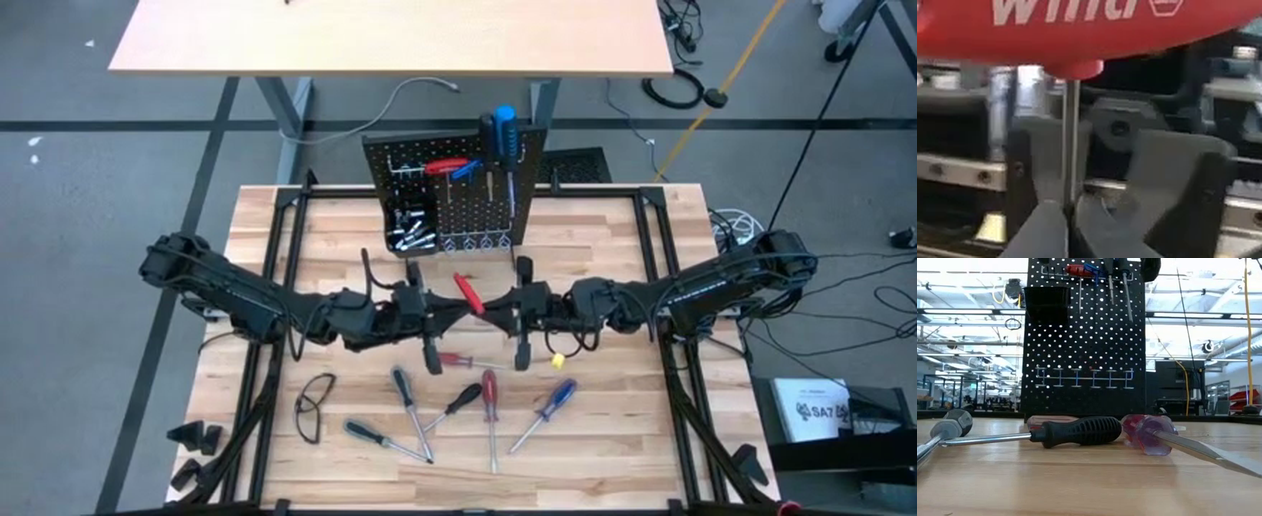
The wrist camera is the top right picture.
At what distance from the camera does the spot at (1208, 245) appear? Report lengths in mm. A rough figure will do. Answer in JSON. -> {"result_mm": 163}
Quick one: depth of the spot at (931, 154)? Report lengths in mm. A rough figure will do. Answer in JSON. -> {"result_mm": 194}
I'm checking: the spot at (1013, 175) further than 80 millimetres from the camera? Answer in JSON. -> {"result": true}
